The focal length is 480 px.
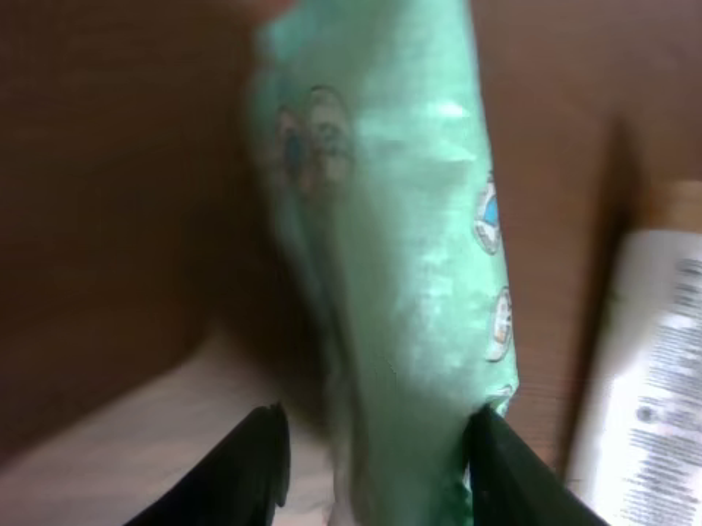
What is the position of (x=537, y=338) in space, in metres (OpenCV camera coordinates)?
(0.079, 0.032, 0.199)

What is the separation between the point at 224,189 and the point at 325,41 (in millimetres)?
47

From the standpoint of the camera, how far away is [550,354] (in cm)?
20.5

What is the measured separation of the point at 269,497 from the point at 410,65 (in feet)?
0.266

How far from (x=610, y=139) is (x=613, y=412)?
13.6cm

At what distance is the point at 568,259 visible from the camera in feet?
0.703

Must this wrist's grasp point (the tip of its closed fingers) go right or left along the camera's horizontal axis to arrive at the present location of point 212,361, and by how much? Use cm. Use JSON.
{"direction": "left", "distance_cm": 3.5}

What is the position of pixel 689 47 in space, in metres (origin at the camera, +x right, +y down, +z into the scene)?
(0.230, -0.147, 0.312)

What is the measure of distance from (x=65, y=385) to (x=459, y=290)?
0.261ft

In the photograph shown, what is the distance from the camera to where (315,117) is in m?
0.081

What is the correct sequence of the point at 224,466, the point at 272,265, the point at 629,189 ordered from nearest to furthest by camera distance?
the point at 224,466
the point at 272,265
the point at 629,189

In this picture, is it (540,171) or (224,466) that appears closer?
(224,466)

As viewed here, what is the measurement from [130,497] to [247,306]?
0.048 metres

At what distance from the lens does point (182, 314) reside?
10.9 centimetres

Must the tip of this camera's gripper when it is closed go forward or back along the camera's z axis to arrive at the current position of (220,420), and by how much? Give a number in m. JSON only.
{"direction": "forward", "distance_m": 0.020}

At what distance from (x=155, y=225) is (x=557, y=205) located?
171 mm

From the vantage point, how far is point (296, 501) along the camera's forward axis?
12.8 centimetres

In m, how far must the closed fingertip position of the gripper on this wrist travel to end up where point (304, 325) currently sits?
0.041

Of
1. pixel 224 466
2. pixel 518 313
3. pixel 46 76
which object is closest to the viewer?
pixel 224 466

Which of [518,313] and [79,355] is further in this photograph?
[518,313]

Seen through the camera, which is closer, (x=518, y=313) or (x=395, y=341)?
(x=395, y=341)

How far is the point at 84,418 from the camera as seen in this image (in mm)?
97

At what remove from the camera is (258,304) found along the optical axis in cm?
12.0

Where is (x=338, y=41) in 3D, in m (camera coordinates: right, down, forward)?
(-0.002, -0.038, 0.081)

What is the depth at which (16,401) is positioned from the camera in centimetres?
9.1

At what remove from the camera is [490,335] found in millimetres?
87

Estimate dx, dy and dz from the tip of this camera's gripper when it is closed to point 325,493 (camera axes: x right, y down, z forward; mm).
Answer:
(-10, 30, 39)
